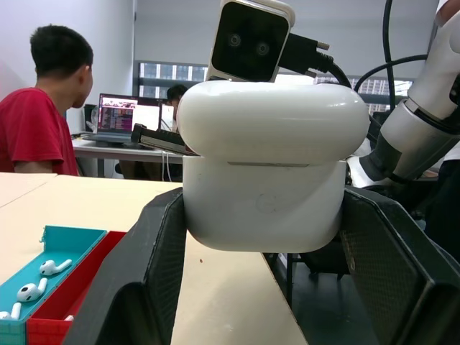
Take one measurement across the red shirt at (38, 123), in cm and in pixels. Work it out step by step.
Actual size ≈ 23.7 cm
Edge pixels: (38, 89), (38, 161)
Size in the image = 161 - 89 = 72 px
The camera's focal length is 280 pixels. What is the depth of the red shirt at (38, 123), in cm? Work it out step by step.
Depth = focal length * actual size / size in the image = 280 * 23.7 / 72 = 92.2 cm
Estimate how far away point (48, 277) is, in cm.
30.2
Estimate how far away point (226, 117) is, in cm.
7.3
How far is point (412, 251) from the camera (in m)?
0.06
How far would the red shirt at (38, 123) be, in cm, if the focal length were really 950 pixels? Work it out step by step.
Depth = focal length * actual size / size in the image = 950 * 23.7 / 72 = 312.7 cm
